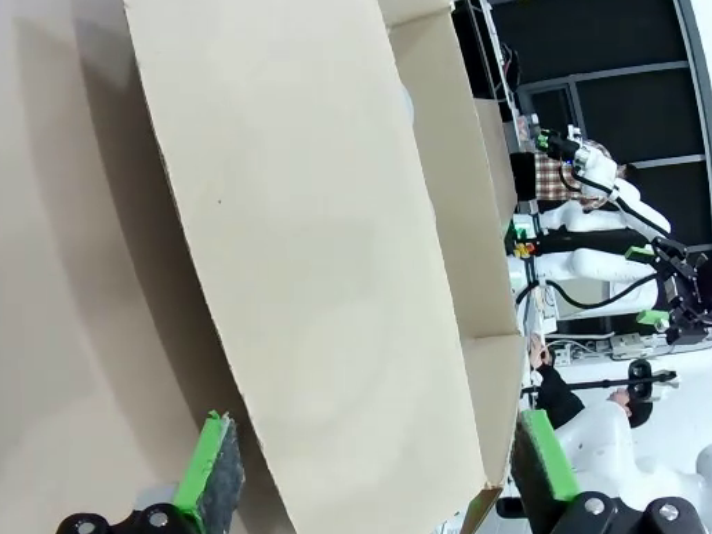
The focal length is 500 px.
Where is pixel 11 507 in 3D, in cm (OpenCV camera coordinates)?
(-11.5, 7.8, 12.4)

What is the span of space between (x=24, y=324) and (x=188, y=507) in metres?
0.10

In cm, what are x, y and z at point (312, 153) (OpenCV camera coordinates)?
(-1.9, -4.9, 21.3)

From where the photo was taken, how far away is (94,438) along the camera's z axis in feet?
0.54

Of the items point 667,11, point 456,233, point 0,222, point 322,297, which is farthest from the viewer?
point 667,11

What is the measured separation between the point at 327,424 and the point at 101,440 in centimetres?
10.1

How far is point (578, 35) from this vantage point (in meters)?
3.73

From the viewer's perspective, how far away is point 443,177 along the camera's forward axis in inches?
19.80

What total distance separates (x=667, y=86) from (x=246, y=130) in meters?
4.61

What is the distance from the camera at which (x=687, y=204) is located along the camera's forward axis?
3835 millimetres

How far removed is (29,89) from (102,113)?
0.04 meters

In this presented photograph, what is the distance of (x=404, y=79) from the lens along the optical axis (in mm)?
485

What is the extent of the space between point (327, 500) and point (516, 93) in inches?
179.44

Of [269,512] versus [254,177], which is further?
[269,512]

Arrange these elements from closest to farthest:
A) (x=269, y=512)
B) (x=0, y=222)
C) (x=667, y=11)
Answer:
(x=0, y=222) < (x=269, y=512) < (x=667, y=11)

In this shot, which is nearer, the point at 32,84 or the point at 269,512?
the point at 32,84

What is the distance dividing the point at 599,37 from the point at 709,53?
1.00 metres

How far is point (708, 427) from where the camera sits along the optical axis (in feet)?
9.06

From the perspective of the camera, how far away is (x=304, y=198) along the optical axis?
211 mm

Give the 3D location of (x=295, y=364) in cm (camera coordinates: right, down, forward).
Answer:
(-2.6, 4.2, 21.1)

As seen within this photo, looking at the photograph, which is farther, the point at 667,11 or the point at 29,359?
the point at 667,11

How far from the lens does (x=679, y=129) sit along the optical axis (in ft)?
11.99

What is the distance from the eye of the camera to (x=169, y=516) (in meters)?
0.09
